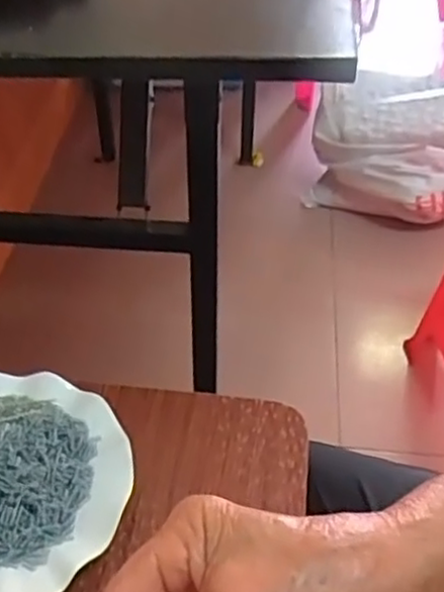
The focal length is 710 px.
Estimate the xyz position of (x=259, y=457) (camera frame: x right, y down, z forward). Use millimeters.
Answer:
(27, 119, 526)

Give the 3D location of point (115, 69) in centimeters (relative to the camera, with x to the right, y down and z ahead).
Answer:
(-7.9, -16.7, 53.1)

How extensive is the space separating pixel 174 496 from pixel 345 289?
3.711 feet

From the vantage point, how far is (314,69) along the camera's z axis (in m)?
0.506

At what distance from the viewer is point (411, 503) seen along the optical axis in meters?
0.266

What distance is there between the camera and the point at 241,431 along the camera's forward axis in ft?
1.753

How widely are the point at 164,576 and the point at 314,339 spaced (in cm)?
191.2

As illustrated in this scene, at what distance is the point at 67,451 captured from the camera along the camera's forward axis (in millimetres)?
494

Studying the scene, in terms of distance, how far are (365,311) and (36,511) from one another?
1.249 metres

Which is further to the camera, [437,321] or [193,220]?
[437,321]

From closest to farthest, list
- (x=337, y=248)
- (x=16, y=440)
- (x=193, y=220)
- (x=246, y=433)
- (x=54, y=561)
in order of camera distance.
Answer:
(x=54, y=561) → (x=16, y=440) → (x=246, y=433) → (x=193, y=220) → (x=337, y=248)

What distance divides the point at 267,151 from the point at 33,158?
22.50 inches

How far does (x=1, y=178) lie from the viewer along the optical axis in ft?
5.318

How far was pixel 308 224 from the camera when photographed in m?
1.938

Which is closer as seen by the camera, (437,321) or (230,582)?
(230,582)

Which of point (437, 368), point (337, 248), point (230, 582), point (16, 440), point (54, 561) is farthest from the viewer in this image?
point (337, 248)

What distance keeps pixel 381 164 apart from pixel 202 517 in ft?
4.493

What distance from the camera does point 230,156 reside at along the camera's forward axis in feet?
5.901

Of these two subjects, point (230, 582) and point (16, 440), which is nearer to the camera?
point (230, 582)

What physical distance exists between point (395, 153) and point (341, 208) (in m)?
0.184

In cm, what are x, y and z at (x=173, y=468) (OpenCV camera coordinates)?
(-3.5, 12.4, 50.7)

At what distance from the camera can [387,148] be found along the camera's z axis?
1532mm

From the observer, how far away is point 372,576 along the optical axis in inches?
9.37
